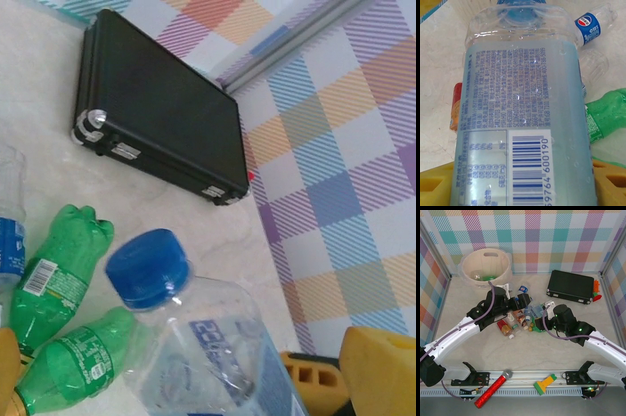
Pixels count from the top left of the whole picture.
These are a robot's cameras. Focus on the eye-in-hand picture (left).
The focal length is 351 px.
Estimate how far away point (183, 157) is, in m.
0.48
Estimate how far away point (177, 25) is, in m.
0.62
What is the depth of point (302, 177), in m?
0.73
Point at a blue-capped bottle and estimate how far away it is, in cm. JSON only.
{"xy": [203, 357], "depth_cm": 12.9}
